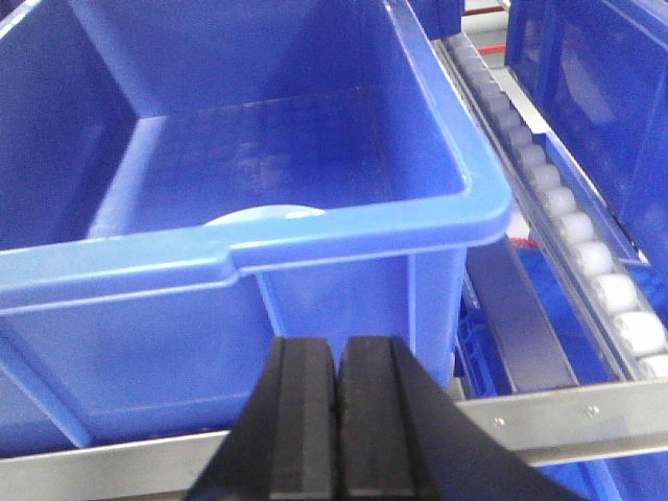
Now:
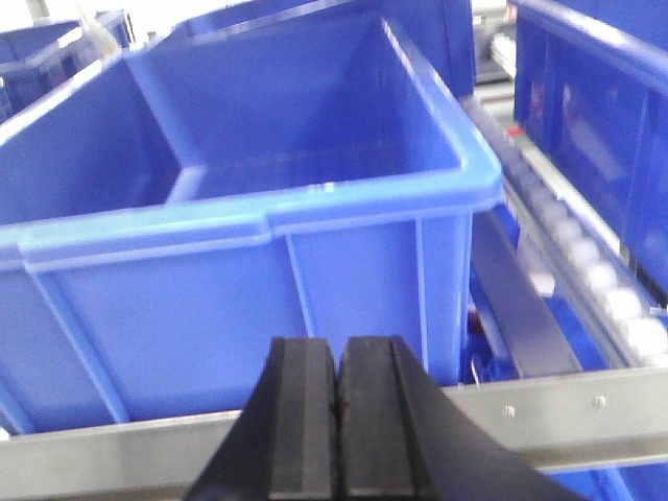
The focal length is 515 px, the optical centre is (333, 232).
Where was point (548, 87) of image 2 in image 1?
[547, 31]
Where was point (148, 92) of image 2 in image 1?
[92, 30]
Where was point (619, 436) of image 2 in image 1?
[608, 436]
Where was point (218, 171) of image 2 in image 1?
[179, 123]
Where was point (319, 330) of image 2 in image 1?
hidden
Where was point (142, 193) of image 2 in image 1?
[95, 149]
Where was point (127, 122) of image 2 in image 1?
[70, 70]
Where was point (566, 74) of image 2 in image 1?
[569, 20]
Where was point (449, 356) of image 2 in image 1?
[438, 371]
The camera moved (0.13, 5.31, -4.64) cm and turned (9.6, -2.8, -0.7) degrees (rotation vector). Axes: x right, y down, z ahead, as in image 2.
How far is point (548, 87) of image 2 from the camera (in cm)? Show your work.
Match in image 1: (547, 31)
Lens distortion: small
With the camera's turn undone = (547, 31) rotated by (-9.6, 2.8, 0.7) degrees = (568, 125)
Disparity in y = 125 − 87 = 38 px
Pixels from centre = 125 − 232 = -107 px
Depth = (focal length × move down − pixels from centre × move ahead) ÷ disparity = (515 × 5.31 − (-107) × (-4.64)) ÷ 38 = (2734.65 − 496.48) ÷ 38 = 2238.17 ÷ 38 = 58.9 cm
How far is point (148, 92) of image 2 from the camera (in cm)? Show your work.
Match in image 1: (92, 30)
Lens distortion: small
With the camera's turn undone = (92, 30) rotated by (-9.6, 2.8, 0.7) degrees = (135, 125)
Disparity in y = 125 − 92 = 33 px
Pixels from centre = 125 − 232 = -107 px
Depth = (focal length × move down − pixels from centre × move ahead) ÷ disparity = (515 × 5.31 − (-107) × (-4.64)) ÷ 33 = (2734.65 − 496.48) ÷ 33 = 2238.17 ÷ 33 = 67.8 cm
